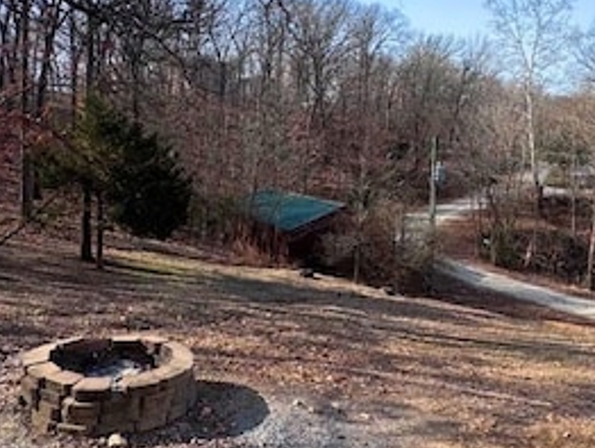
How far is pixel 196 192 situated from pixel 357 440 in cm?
1683

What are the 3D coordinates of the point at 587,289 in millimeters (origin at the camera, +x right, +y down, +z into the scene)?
(10332, 2317, 23586)

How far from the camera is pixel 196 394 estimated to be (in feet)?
16.3

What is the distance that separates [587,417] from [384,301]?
777cm

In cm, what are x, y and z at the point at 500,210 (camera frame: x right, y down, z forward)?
(864, -60, 2809)

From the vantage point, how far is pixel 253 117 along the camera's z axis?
75.4 ft

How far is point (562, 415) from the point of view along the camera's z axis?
5.26 metres

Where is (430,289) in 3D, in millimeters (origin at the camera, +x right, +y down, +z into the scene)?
(4070, 1970, 20351)

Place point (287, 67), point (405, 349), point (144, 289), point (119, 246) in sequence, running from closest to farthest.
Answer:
point (405, 349), point (144, 289), point (119, 246), point (287, 67)

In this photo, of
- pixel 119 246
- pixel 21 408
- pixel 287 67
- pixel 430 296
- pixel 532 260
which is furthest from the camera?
pixel 287 67

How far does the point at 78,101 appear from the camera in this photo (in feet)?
46.7

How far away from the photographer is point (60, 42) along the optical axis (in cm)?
1628

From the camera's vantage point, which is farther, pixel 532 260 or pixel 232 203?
pixel 532 260

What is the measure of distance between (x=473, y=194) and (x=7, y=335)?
93.9 ft

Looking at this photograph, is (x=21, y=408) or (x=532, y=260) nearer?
(x=21, y=408)

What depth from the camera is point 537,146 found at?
2925 centimetres

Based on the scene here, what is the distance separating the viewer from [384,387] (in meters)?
5.80

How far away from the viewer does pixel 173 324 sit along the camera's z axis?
25.3 feet

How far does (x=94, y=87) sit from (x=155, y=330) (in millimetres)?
6693

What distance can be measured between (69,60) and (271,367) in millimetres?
14610

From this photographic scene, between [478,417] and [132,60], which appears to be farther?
[132,60]

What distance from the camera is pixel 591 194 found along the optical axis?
27073 mm

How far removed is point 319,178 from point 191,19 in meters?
18.8
